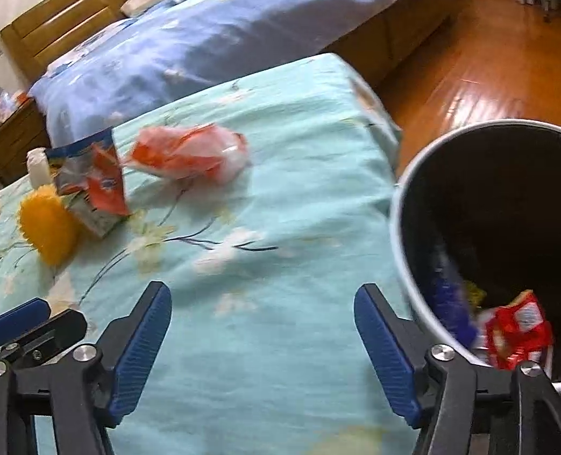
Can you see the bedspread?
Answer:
Yes
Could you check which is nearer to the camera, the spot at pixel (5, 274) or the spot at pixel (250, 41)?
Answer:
The spot at pixel (5, 274)
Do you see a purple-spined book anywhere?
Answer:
No
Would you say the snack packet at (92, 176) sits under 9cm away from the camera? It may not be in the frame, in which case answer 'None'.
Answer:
No
